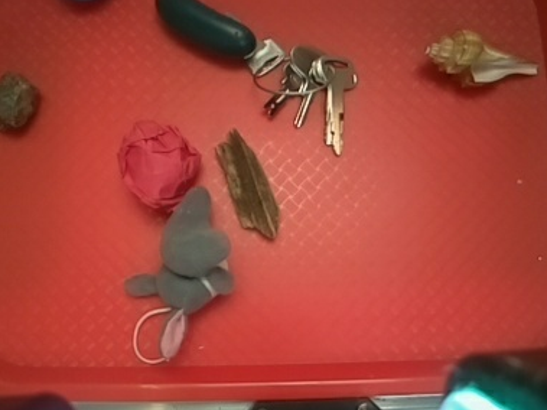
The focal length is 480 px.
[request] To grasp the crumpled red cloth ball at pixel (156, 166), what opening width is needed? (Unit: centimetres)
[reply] around 4.8 cm
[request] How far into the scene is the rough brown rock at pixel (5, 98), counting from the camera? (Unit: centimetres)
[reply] around 28.8 cm
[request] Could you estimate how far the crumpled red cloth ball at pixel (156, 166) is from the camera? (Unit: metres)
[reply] around 0.277 m
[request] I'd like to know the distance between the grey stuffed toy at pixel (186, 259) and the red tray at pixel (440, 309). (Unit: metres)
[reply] around 0.159 m
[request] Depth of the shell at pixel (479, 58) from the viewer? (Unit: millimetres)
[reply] around 289 mm
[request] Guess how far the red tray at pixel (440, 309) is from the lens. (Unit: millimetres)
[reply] around 295 mm
